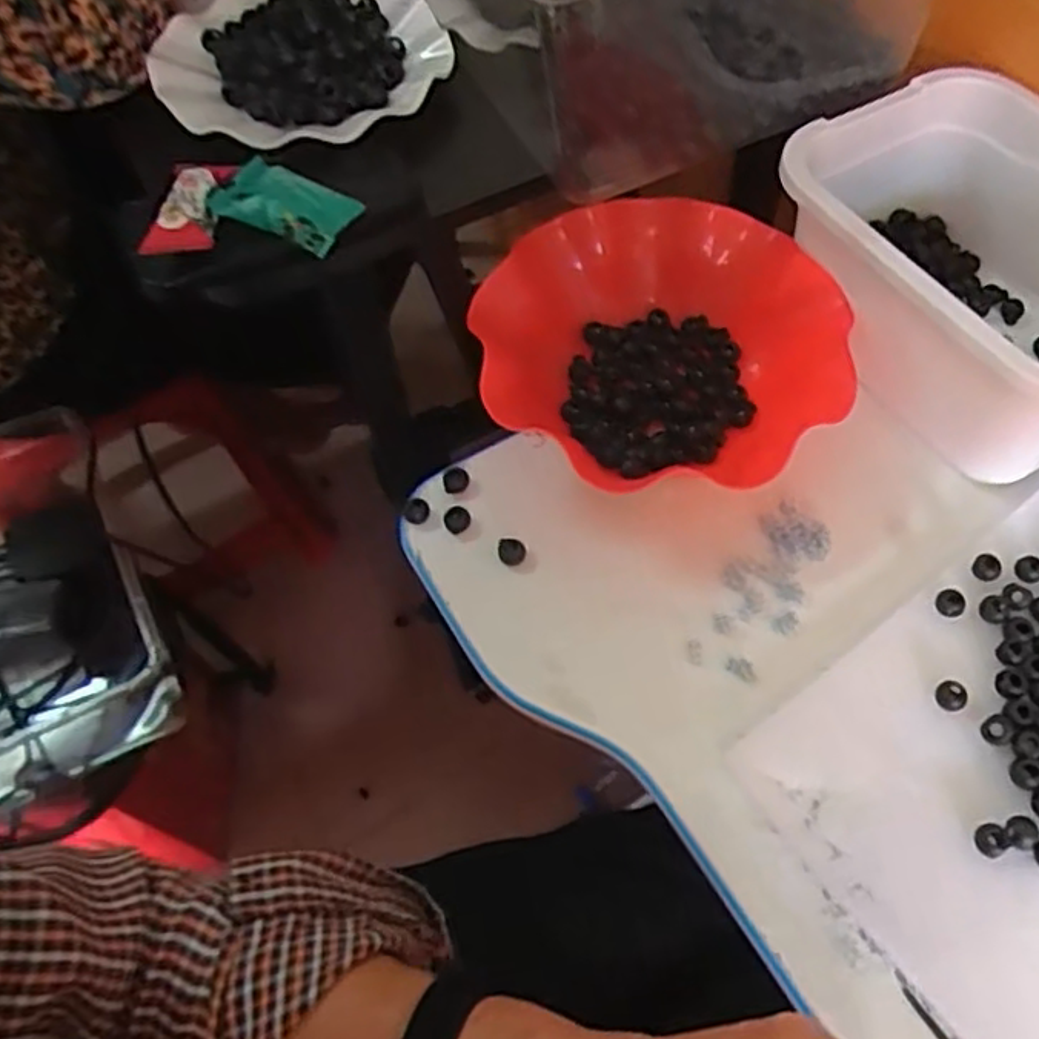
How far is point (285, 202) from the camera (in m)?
0.47
